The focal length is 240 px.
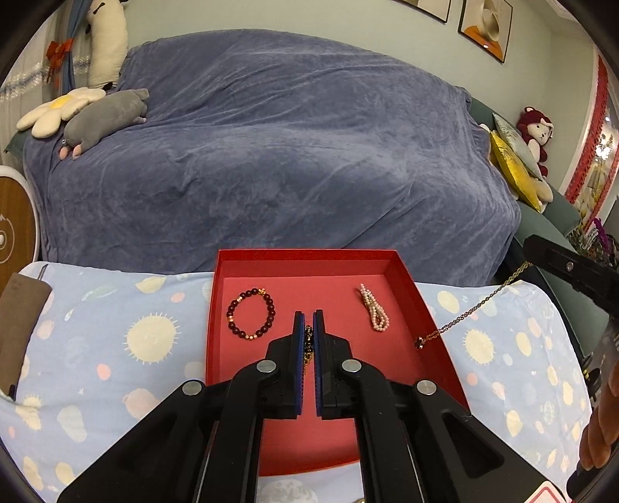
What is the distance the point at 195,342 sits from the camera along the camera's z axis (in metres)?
0.23

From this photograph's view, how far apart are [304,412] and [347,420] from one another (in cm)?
4.5

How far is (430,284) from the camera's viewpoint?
36.4cm

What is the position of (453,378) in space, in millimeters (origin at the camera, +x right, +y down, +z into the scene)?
(151, 125, 197)

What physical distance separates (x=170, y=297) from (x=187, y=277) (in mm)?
37

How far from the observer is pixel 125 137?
0.60 metres

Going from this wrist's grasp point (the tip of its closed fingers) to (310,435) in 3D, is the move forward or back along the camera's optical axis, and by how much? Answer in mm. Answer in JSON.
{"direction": "forward", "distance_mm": 54}

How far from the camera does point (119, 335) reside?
0.20 m

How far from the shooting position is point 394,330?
0.28 m

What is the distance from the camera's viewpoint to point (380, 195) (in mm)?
697

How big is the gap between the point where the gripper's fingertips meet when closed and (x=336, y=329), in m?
0.16

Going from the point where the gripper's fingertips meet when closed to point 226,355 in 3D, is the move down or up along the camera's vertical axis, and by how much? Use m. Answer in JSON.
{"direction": "down", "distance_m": 0.067}

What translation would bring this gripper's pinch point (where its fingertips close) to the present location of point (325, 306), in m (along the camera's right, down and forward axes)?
(0.019, 0.023, 0.168)

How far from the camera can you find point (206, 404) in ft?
0.20

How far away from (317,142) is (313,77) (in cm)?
40.8

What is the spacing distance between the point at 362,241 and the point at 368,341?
0.52m

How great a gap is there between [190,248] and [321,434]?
2.261ft

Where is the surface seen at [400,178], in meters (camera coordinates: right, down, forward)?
(0.291, -0.266, 0.711)

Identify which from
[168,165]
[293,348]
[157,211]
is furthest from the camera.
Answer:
[157,211]

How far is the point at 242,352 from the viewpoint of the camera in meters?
0.24

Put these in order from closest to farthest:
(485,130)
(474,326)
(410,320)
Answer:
(410,320) < (474,326) < (485,130)

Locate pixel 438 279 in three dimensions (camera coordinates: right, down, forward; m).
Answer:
(0.500, 0.075, 0.845)

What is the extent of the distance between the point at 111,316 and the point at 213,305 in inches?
5.99

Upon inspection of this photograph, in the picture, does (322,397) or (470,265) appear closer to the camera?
(322,397)

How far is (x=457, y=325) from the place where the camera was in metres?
0.31

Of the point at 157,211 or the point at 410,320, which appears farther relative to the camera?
the point at 157,211
